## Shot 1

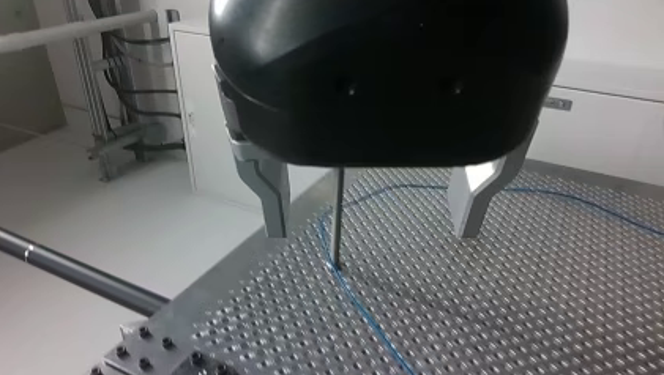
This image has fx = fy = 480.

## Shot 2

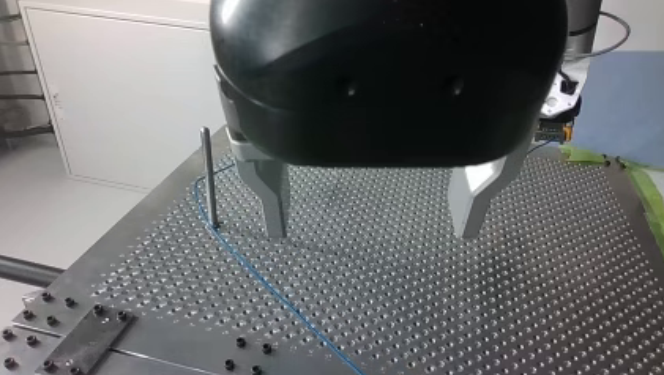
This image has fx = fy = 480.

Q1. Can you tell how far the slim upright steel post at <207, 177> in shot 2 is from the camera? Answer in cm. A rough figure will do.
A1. 66 cm.

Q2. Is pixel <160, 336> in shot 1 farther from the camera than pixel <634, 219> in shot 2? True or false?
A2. False.

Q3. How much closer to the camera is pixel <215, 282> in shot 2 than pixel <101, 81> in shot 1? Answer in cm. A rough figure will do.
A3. 159 cm.

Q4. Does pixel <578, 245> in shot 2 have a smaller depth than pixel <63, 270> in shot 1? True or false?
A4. False.

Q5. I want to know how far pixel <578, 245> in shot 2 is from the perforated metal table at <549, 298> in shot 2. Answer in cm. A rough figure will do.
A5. 15 cm.

